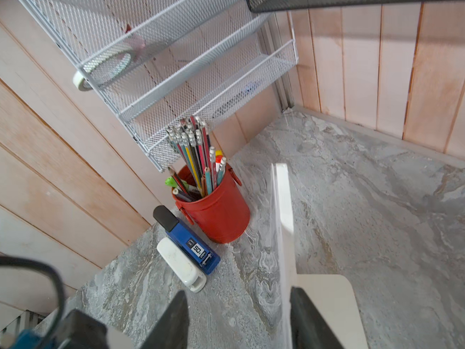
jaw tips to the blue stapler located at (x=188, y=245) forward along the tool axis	23.4 centimeters
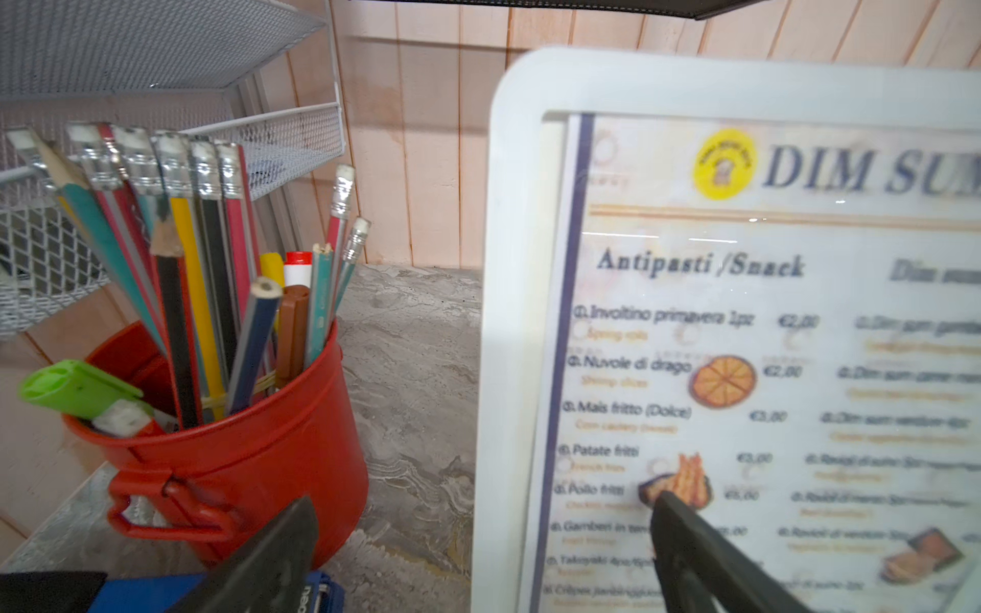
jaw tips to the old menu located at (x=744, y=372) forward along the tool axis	0.8 centimeters
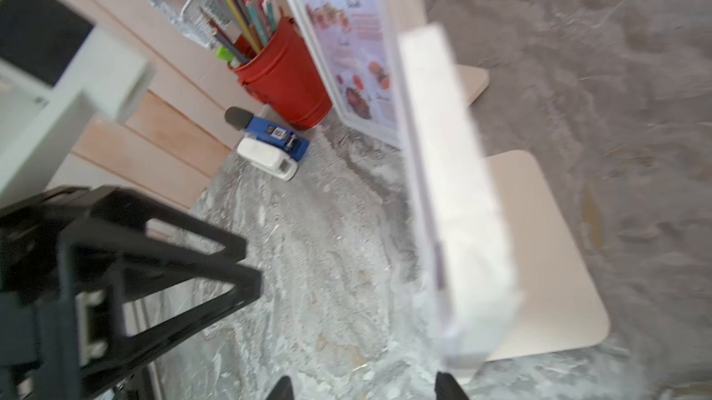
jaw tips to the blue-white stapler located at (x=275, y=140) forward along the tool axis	35.9 centimeters
